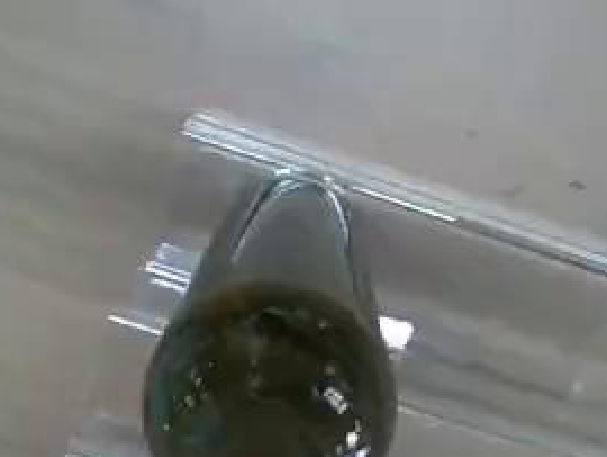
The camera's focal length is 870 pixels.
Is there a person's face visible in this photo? No
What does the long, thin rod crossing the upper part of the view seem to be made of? Clear glass or plastic
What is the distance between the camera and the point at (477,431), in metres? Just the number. 0.486
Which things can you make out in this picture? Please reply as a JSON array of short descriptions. ["rounded glassy container with dark contents", "long clear rod or tube", "other clear strips or pieces", "greyish-brown surface"]
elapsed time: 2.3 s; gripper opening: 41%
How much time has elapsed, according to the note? 2.3 s
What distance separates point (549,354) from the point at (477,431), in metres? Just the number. 0.059
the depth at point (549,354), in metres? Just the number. 0.477
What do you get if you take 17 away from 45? 28
